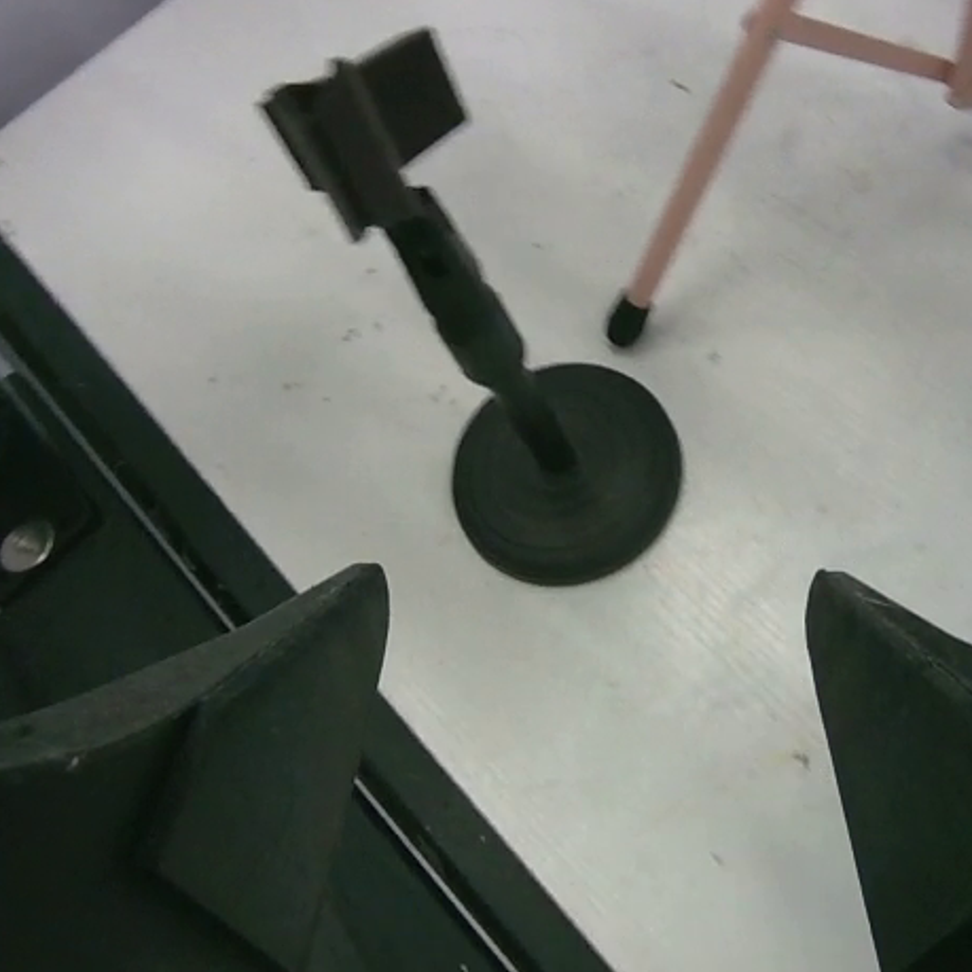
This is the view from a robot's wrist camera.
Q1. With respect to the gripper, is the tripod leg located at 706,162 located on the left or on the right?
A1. Right

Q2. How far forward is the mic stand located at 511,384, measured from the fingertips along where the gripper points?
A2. 5.3 inches

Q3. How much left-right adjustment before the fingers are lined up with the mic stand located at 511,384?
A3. 1.3 inches left

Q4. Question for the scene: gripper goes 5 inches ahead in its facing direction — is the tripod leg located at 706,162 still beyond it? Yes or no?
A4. Yes

